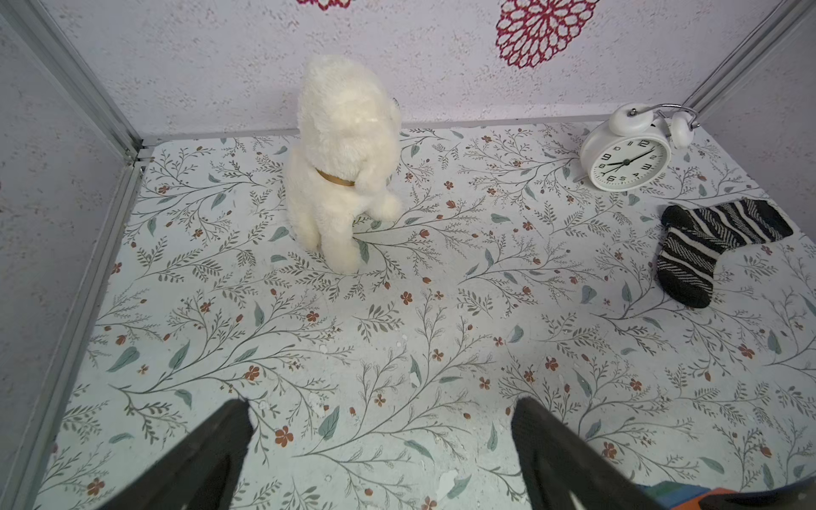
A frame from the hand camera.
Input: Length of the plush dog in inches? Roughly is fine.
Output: 9 in.
